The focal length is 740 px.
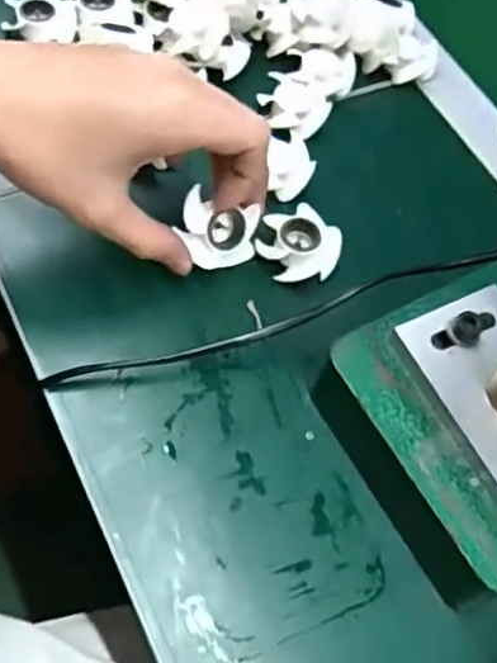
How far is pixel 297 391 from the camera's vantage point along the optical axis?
1.239 feet

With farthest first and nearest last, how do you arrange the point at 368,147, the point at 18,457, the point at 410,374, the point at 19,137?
the point at 18,457 > the point at 368,147 > the point at 410,374 > the point at 19,137

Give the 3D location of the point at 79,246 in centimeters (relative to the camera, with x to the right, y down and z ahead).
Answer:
(-9.3, -4.7, 40.7)

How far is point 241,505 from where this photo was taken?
13.47 inches

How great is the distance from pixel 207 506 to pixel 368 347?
103 mm

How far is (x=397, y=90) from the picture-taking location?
48.2cm

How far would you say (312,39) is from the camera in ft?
1.538

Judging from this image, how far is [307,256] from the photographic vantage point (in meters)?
0.395

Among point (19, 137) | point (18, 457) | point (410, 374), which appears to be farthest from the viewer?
point (18, 457)

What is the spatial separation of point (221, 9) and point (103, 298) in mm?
192

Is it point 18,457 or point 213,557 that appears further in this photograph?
point 18,457

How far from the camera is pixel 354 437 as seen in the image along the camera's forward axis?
1.115ft

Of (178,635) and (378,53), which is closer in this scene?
(178,635)

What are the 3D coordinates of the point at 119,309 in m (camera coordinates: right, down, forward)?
(-0.070, -0.012, 0.402)

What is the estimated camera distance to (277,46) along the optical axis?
1.562 feet

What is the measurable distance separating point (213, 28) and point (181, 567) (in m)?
0.303

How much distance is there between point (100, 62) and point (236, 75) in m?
0.156

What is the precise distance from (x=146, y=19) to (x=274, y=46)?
83mm

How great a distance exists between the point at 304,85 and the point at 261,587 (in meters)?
0.298

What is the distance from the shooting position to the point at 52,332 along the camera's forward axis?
1.301 ft

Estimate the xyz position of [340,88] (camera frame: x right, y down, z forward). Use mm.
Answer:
(58, -154, 464)

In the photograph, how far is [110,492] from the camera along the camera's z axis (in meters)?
0.339

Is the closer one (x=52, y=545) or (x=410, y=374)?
(x=410, y=374)
